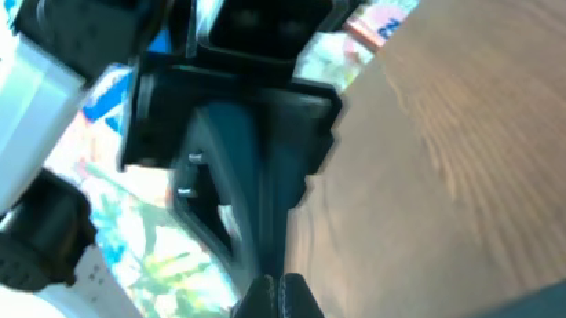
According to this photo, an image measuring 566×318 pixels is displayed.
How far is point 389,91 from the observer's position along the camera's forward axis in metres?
0.765

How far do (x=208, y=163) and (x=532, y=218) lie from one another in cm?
31.4

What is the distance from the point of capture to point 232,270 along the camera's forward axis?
17.1 cm

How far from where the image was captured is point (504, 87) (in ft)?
1.662

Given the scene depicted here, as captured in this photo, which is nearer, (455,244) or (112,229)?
(455,244)

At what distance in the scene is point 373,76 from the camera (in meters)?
0.857

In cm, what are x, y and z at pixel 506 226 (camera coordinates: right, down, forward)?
(19.8, 6.0, 40.2)

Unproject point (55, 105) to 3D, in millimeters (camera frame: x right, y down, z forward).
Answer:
(-153, -36, 295)

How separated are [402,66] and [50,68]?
2.019 feet

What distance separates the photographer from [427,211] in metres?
0.508

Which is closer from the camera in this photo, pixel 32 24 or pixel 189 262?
pixel 32 24

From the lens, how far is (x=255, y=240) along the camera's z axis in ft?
0.523

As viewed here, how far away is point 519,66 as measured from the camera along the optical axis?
50.2 cm

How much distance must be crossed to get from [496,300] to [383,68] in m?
0.552

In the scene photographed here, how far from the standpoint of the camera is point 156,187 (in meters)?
1.430

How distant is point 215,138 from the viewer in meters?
0.172

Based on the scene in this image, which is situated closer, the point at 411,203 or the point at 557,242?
the point at 557,242

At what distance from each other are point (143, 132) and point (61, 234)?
0.905ft

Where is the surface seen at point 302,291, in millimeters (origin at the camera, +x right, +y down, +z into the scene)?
(4, 24, 84)

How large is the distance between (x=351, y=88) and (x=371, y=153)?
26.9 centimetres

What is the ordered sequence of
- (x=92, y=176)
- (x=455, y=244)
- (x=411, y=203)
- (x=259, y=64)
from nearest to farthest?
(x=259, y=64), (x=455, y=244), (x=411, y=203), (x=92, y=176)

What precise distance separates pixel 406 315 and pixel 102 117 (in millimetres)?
1127

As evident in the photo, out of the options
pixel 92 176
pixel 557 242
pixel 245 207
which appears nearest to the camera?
pixel 245 207
